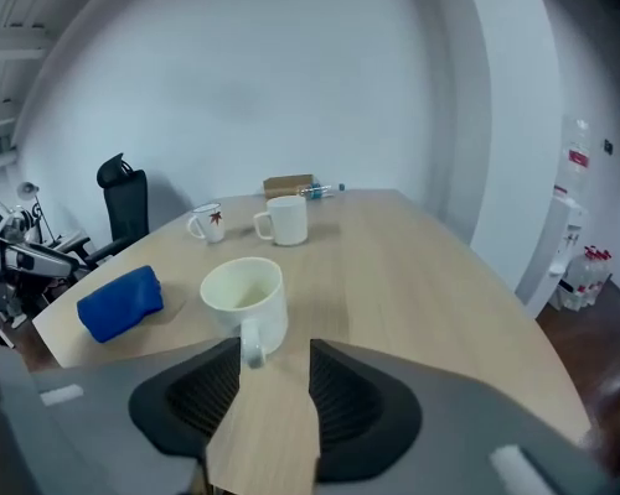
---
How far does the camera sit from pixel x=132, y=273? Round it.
23 cm

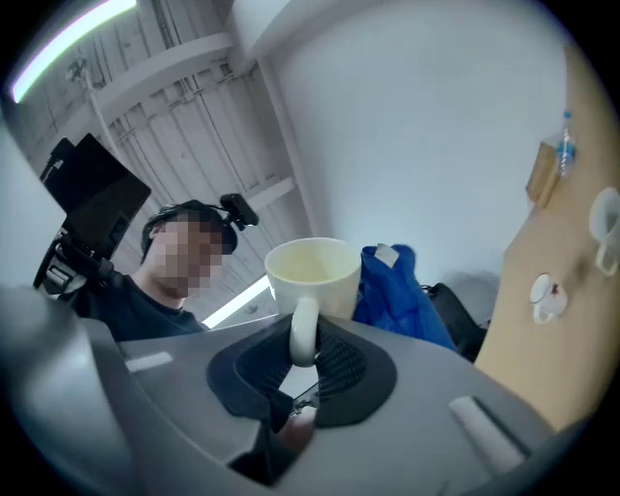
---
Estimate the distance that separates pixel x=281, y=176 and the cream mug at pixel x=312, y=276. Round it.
186 cm

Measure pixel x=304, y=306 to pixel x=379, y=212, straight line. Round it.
119 cm

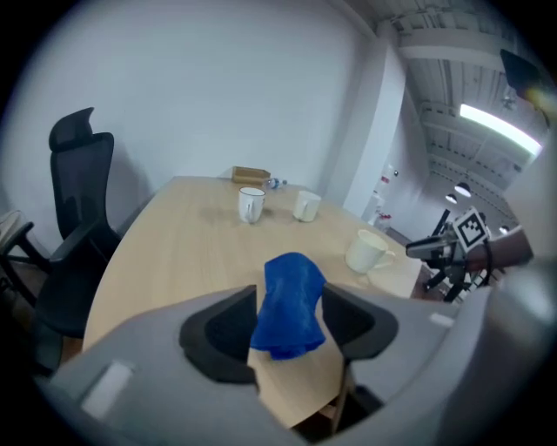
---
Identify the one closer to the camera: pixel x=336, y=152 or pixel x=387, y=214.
pixel x=336, y=152

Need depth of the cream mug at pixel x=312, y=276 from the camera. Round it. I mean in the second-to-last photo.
14 cm

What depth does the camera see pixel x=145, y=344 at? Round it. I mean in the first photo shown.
18 cm

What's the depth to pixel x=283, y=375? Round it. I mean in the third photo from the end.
17 cm

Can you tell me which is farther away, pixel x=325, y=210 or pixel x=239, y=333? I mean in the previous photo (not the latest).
pixel x=325, y=210

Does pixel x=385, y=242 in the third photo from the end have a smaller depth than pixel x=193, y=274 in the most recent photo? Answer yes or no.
no

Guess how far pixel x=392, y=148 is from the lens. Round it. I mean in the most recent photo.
158 cm

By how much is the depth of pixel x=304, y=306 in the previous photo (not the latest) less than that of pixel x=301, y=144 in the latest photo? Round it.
83 cm

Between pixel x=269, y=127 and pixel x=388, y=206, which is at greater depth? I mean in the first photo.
pixel x=269, y=127

